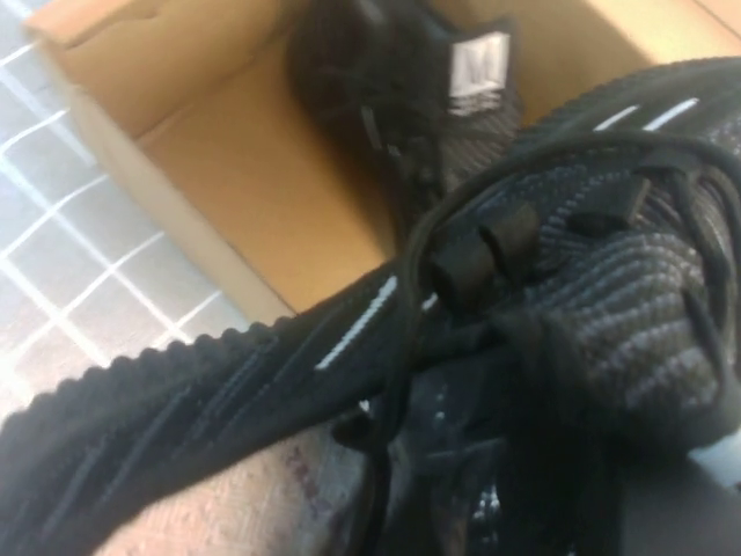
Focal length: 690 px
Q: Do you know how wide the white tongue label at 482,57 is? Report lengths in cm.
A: 2.8cm
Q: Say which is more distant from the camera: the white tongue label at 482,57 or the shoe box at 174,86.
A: The shoe box
